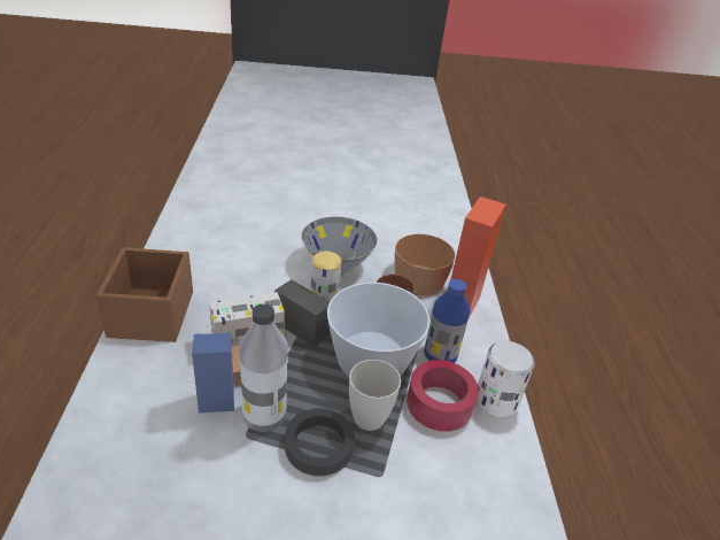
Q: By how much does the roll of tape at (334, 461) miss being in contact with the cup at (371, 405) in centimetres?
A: 1.3
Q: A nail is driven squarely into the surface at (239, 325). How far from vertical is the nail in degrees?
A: 90
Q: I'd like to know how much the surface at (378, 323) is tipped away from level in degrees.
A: 75
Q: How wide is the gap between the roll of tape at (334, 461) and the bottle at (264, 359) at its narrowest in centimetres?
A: 1.8
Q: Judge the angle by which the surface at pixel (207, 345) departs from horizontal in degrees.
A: 0
